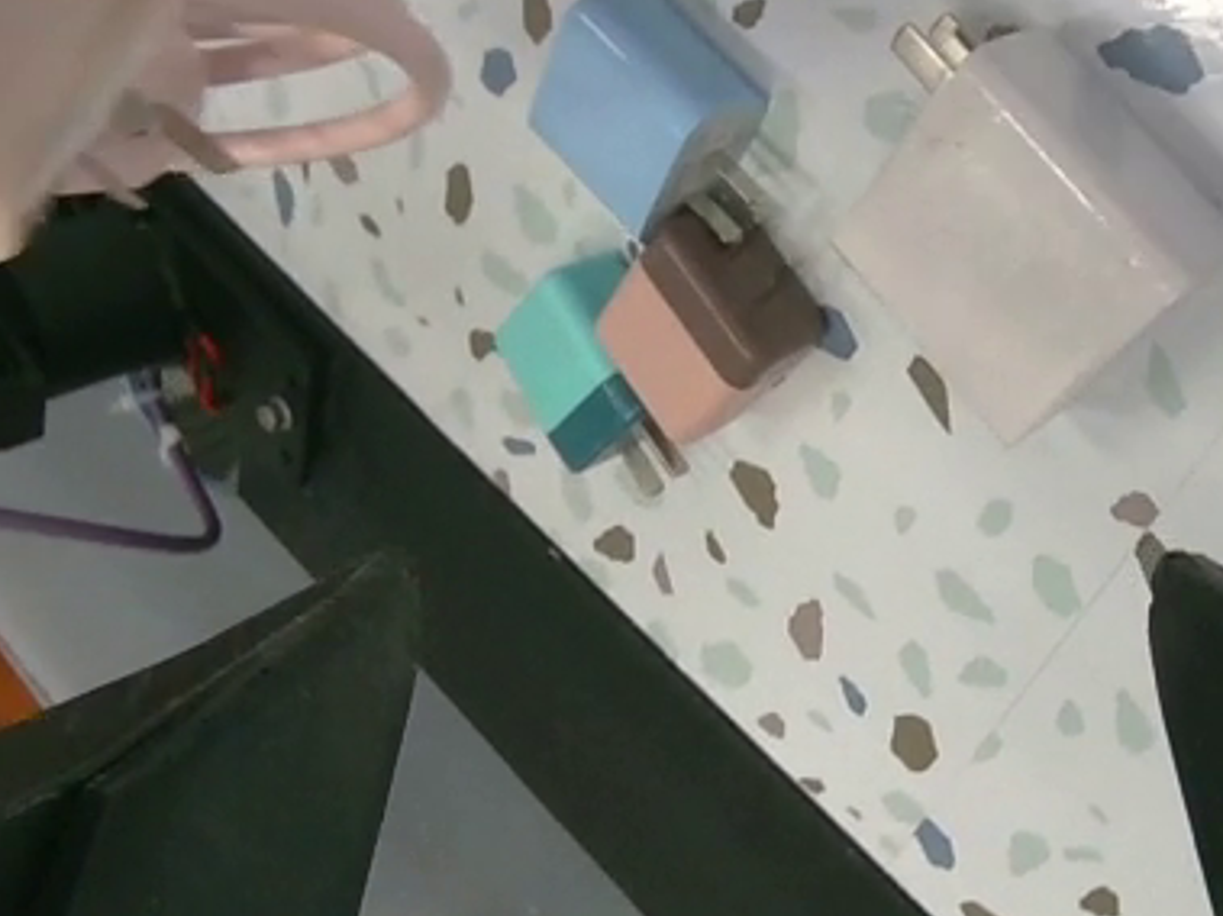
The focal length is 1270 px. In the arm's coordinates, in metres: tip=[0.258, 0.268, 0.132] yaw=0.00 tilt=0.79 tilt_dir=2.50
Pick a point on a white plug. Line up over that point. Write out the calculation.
White plug: pixel (1030, 230)
Spot straight below the gripper: (1154, 338)
Offset right in the picture ≈ -0.023 m
Offset up in the picture ≈ 0.017 m
Picture right, in the arm's axes = (cos(yaw), sin(yaw)) = (cos(0.00), sin(0.00)) = (1.000, 0.000)
Picture up, in the arm's axes = (-sin(yaw), cos(yaw)) = (0.000, 1.000)
Move = offset right × picture right + offset up × picture up = -0.023 × (1.000, 0.000) + 0.017 × (0.000, 1.000) = (-0.023, 0.017) m
New position = tip + move = (0.258, 0.268) + (-0.023, 0.017) = (0.235, 0.285) m
Length of the move = √((-0.023)² + 0.017²) = 0.029 m
Lined up to begin with (within 0.02 m)? 0.029 ≥ 0.02, so no
